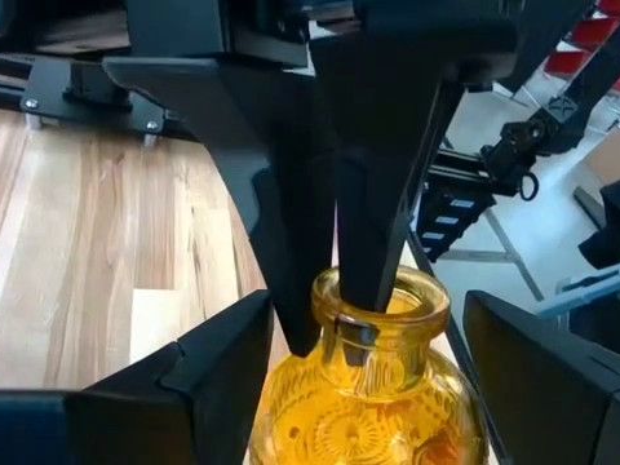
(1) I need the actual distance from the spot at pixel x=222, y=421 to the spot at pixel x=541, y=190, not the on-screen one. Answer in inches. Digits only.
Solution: 133.6
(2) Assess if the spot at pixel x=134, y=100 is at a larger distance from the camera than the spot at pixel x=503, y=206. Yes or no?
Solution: No
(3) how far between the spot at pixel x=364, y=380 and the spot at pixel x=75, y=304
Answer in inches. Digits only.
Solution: 12.2
